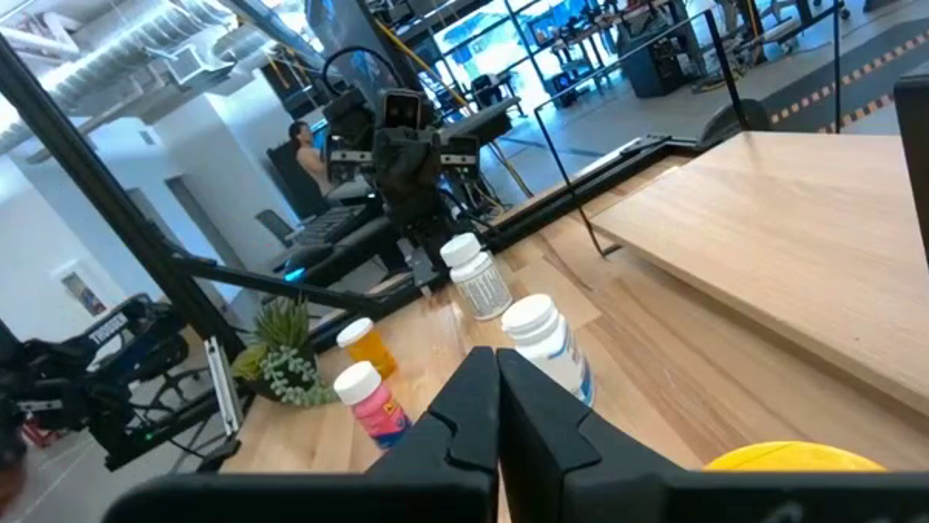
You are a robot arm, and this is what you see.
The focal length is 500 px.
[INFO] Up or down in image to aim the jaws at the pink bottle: Down
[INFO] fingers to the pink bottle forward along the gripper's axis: 269 mm
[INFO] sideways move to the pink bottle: 84 mm left
